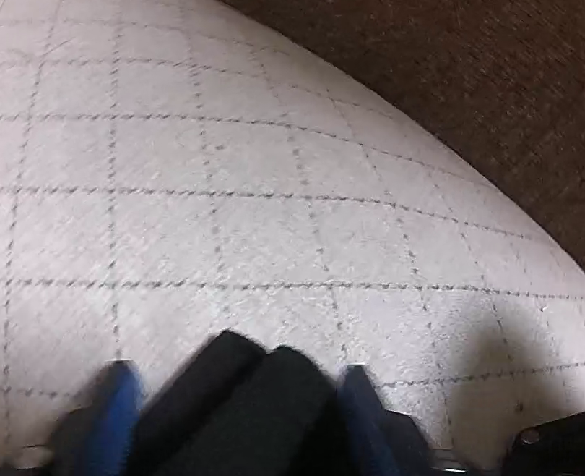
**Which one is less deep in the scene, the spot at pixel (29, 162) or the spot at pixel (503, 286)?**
The spot at pixel (29, 162).

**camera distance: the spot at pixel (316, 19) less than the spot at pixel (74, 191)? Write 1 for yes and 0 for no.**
0

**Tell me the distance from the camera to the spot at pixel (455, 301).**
17.1 centimeters.

